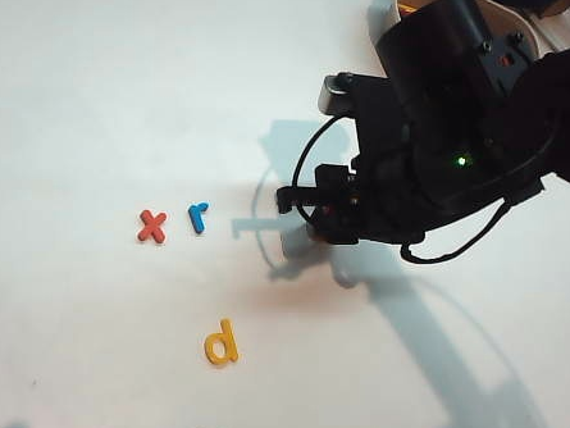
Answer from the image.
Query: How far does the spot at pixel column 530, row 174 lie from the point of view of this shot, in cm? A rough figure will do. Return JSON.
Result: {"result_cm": 28}
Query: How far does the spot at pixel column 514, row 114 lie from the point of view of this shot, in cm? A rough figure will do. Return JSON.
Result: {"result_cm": 28}
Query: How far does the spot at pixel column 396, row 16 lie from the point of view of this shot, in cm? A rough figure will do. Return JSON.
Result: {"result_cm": 59}
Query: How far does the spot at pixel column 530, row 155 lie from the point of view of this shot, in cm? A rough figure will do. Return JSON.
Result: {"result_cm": 27}
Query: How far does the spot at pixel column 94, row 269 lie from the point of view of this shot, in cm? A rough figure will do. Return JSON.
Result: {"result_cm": 42}
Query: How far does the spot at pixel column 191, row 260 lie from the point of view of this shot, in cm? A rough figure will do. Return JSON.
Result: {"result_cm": 45}
